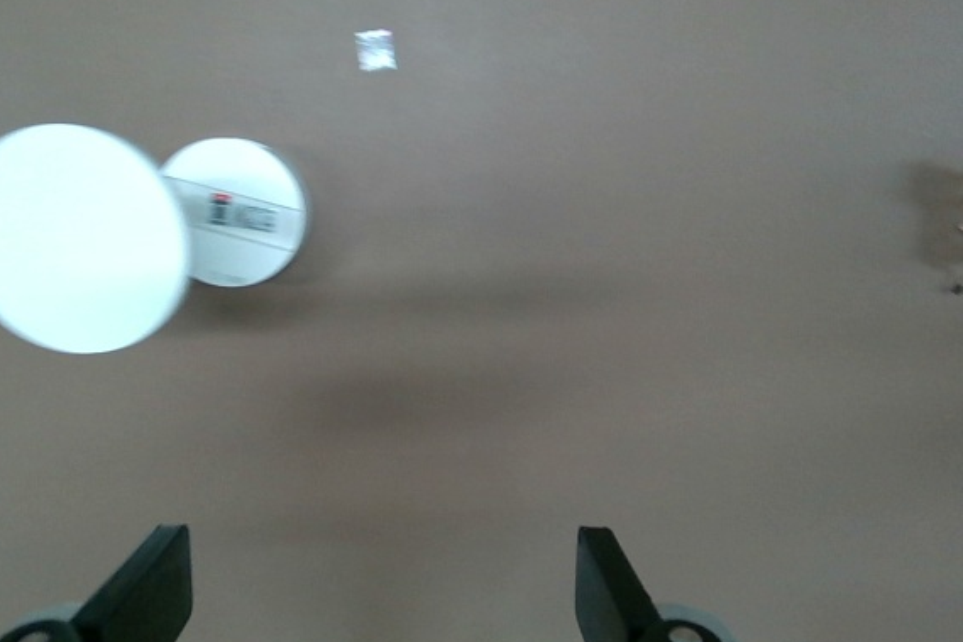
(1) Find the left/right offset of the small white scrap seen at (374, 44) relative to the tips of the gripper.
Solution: left by 0.03m
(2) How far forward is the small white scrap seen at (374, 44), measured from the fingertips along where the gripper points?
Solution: roughly 0.38m
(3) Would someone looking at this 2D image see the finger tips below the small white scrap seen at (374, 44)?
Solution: yes
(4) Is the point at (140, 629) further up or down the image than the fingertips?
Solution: down
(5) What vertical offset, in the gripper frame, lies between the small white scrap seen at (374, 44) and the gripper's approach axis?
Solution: up by 0.23m
